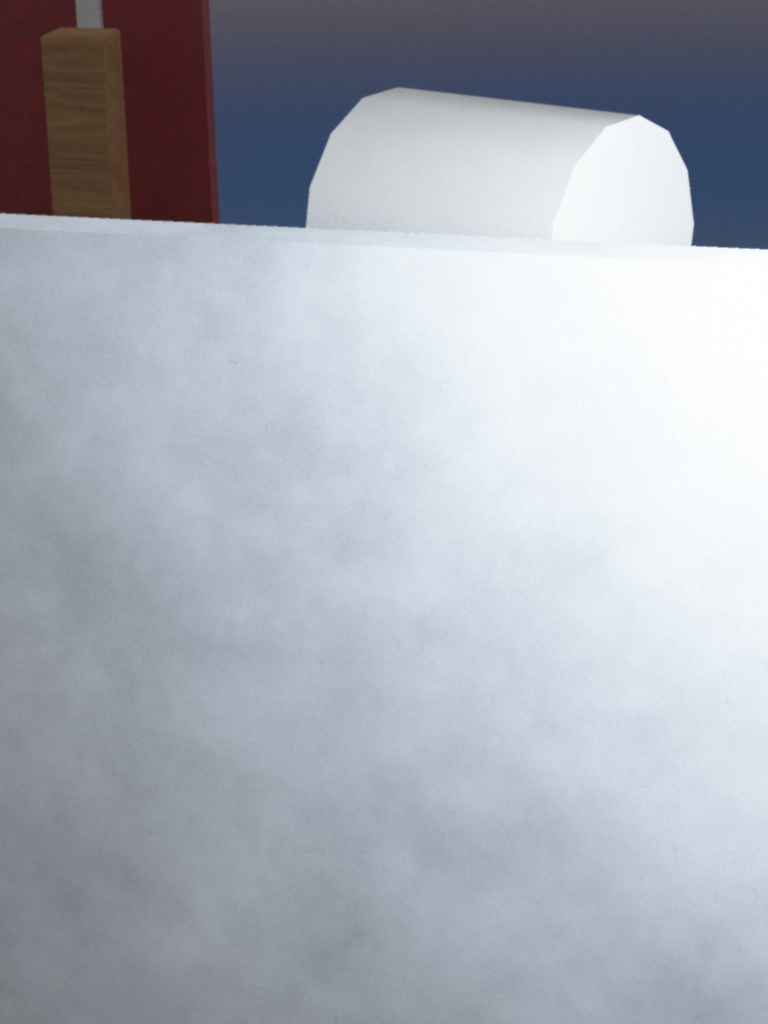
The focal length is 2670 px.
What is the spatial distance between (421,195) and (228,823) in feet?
0.84

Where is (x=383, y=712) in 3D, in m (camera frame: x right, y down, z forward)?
(0.000, 0.072, 0.959)

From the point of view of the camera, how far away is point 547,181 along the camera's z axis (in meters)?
1.02

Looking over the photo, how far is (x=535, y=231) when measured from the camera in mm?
1017

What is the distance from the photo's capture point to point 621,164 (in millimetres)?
1043

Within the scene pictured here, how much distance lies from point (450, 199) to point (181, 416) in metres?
0.16

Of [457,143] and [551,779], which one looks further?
[457,143]

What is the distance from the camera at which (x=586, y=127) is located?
1.03 m

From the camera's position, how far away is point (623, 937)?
961 mm

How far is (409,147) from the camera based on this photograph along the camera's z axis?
106.0cm

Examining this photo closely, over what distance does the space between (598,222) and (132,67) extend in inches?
130.40

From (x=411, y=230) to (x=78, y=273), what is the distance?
0.549ft

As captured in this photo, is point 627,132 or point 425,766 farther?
point 627,132

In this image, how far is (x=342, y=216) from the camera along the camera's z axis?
1.07 metres

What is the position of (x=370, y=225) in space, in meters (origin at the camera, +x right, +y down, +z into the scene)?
(-0.005, -0.114, 1.063)

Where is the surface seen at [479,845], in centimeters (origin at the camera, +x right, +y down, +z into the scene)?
(3.5, 12.1, 96.6)

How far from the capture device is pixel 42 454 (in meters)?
0.96

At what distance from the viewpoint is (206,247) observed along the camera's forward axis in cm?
91.8

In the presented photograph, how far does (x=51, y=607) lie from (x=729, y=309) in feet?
0.92

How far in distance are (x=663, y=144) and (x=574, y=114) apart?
0.132 ft
